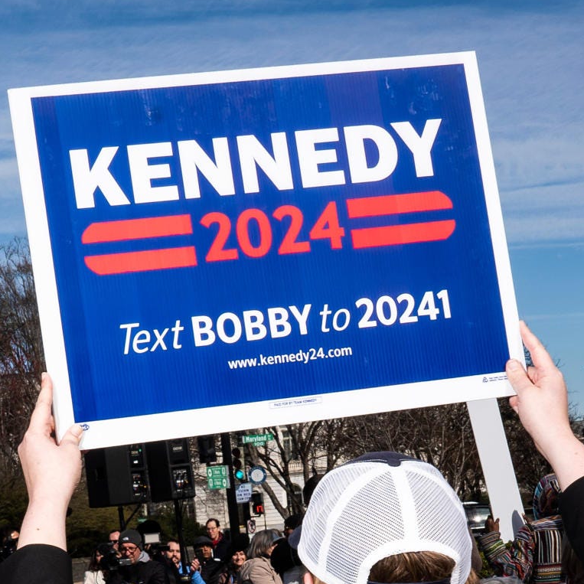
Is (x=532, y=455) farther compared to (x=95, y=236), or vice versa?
(x=532, y=455)

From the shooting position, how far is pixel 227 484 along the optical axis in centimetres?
1849

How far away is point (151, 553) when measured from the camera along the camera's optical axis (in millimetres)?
12823

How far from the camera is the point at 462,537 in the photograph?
5.14 feet

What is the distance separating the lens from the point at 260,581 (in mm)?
9064

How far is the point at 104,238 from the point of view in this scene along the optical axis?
11.2 ft

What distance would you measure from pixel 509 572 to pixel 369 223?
2.18 meters

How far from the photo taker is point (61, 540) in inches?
74.7

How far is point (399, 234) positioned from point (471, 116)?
0.57m

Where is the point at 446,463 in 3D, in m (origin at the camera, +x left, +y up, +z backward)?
(-5.62, -6.23, -34.13)

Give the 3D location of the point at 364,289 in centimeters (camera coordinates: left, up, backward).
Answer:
(-27, 1, -355)

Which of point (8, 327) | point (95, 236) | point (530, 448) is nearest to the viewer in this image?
point (95, 236)

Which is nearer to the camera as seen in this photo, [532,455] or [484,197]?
[484,197]

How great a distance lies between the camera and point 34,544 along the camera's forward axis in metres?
1.79

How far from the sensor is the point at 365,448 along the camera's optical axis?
112 feet

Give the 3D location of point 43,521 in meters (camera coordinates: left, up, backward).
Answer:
(0.52, -0.48, -1.96)

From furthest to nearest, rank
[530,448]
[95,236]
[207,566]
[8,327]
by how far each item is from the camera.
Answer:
1. [8,327]
2. [530,448]
3. [207,566]
4. [95,236]

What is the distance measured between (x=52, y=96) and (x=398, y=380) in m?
1.67

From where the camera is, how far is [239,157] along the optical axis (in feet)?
11.6

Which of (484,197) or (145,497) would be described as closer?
(484,197)

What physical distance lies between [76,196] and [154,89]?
0.51 meters

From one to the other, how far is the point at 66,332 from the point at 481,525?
26342 mm

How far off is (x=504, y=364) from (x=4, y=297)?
1848 inches
